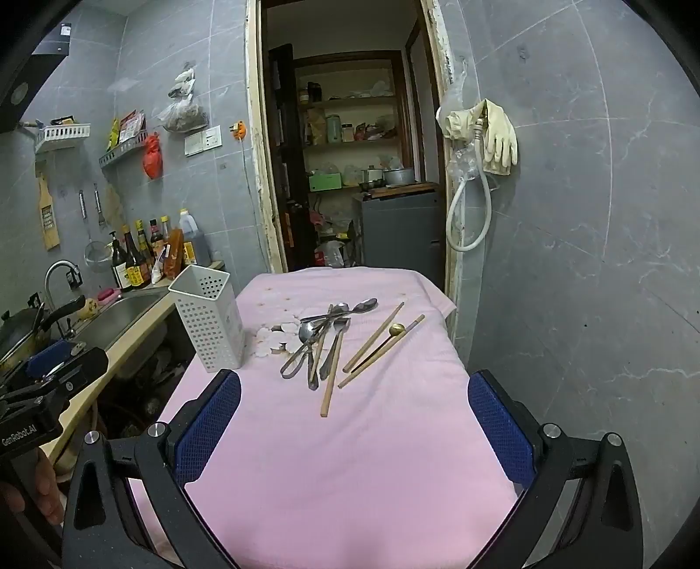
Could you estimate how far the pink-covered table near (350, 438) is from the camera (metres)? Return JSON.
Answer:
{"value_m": 0.29}
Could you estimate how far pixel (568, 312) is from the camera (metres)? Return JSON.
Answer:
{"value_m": 0.50}
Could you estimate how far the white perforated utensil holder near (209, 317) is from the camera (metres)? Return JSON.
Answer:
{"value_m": 0.38}
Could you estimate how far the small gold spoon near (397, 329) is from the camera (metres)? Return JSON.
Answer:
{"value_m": 0.48}
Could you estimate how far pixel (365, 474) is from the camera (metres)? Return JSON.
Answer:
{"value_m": 0.25}
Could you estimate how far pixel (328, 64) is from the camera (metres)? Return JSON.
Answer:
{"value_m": 1.60}
